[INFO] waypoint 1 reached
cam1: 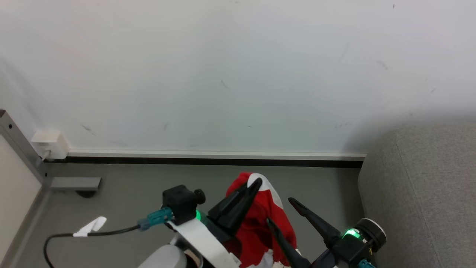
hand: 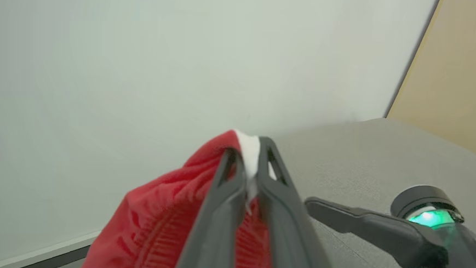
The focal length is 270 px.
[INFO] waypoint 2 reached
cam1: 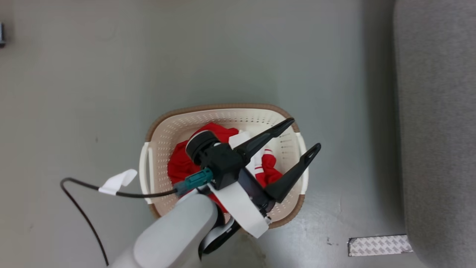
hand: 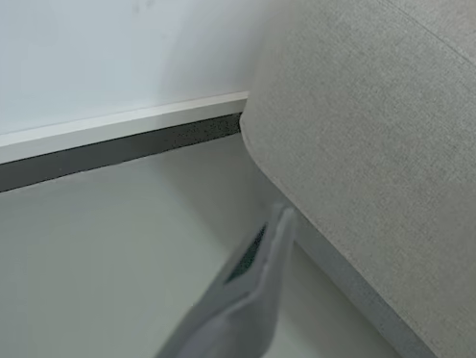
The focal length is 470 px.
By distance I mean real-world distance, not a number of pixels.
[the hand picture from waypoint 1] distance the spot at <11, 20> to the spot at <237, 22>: 44 centimetres
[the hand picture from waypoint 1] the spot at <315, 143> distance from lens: 76 centimetres
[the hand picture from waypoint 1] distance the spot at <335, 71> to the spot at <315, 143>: 42 centimetres
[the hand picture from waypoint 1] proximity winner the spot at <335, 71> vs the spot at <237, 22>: the spot at <237, 22>
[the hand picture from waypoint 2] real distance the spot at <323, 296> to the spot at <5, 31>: 40 centimetres
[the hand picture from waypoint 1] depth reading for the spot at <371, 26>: 106 centimetres
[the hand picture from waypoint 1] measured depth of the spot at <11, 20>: 39 centimetres
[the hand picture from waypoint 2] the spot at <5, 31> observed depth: 45 centimetres
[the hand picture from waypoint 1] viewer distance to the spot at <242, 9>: 64 centimetres
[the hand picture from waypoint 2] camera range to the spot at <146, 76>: 57 centimetres
